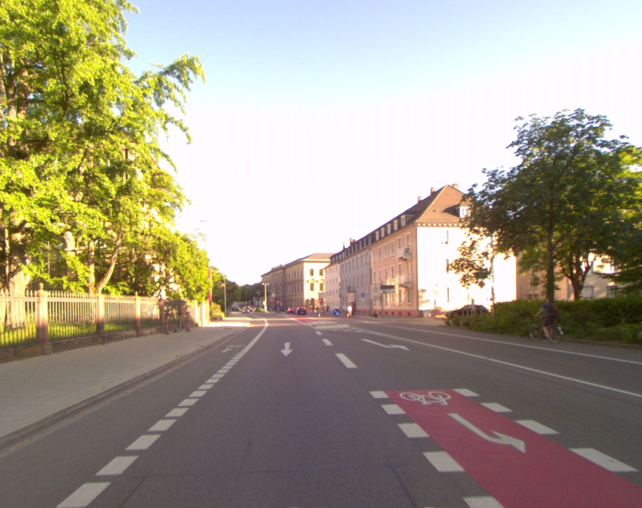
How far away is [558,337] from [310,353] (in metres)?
9.83

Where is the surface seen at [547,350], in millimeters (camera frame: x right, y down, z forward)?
(7941, 3451, 14317)

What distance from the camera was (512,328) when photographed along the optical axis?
20878 mm

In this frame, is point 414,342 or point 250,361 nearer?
point 250,361

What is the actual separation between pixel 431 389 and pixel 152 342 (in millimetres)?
13836

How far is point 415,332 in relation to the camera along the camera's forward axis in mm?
23367

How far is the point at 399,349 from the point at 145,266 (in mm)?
20612

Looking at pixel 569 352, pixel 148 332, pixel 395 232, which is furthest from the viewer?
pixel 395 232

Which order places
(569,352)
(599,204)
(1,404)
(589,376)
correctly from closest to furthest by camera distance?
(1,404)
(589,376)
(569,352)
(599,204)

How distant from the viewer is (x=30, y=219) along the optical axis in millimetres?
12715

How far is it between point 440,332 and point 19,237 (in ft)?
70.6

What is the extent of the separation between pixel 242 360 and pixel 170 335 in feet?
34.7

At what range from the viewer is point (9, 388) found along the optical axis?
25.0 ft

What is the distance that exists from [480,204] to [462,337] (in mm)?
6273

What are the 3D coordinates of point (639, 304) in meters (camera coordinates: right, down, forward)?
(15.89, 2.66, 20.98)

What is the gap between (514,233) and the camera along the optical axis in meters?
21.6

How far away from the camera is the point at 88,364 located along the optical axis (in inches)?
431

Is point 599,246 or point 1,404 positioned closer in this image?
point 1,404

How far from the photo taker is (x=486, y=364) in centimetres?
1037

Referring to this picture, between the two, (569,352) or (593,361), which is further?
(569,352)

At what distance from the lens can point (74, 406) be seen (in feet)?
20.9

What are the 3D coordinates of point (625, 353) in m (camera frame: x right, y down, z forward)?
(10.14, 3.39, 13.72)

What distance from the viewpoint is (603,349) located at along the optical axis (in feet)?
49.5
